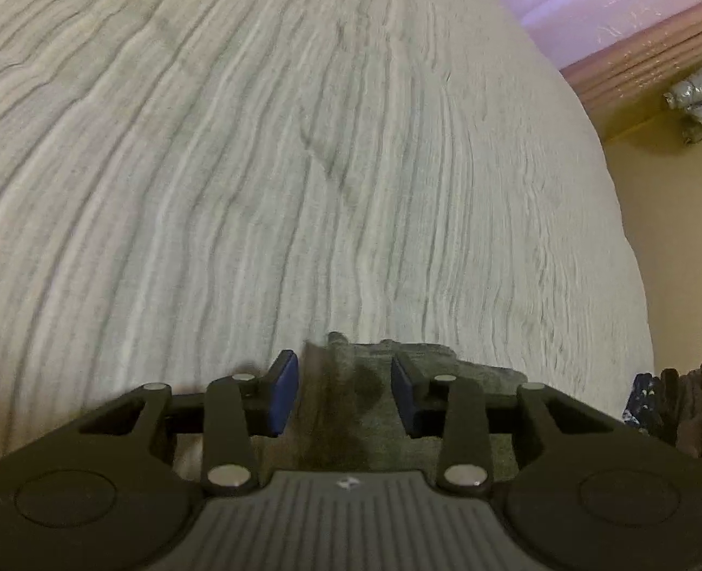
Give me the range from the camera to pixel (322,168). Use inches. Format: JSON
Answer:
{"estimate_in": 8.5}
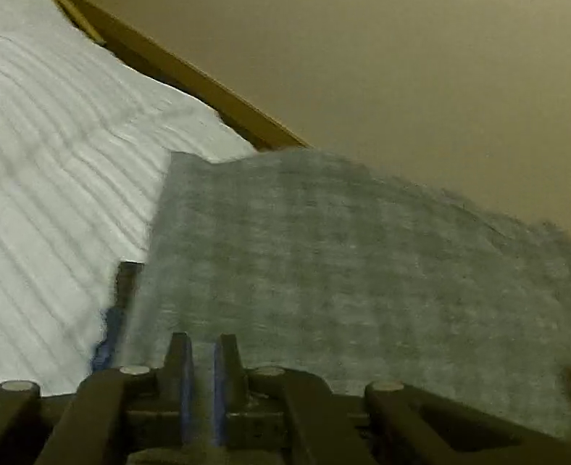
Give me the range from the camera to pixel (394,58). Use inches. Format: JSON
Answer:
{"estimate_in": 47.4}
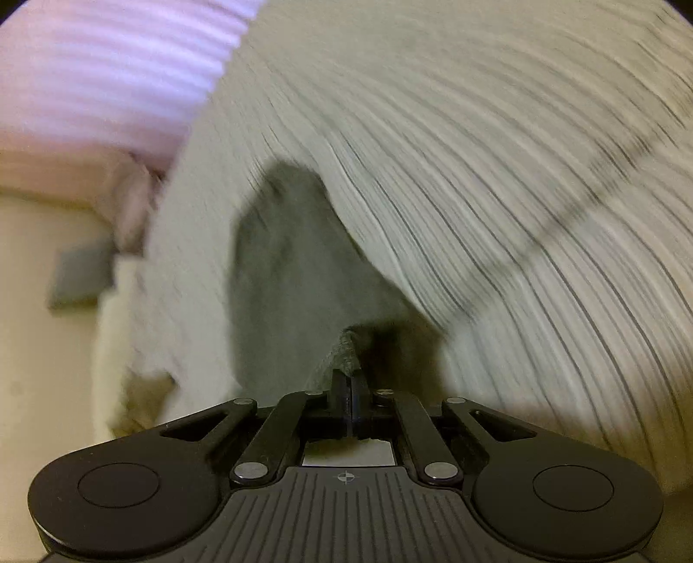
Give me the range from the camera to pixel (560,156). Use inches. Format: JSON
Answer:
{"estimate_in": 5.9}
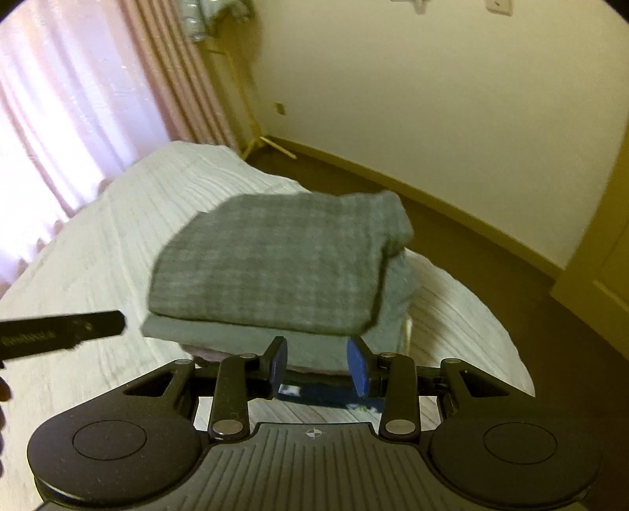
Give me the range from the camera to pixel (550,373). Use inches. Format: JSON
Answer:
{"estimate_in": 29.1}
